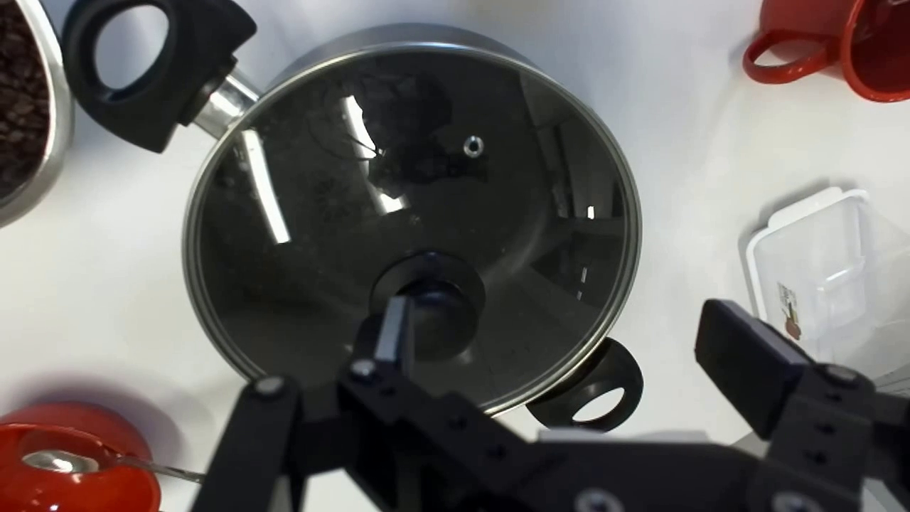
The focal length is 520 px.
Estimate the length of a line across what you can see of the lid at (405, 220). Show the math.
Real size ~ 23.6 cm
Edges: (197, 192), (637, 252)
Size in the image = sqrt((637 - 197)**2 + (252 - 192)**2) = 444 px
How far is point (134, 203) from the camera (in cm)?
35.1
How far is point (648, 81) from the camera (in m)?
0.352
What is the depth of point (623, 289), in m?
0.316
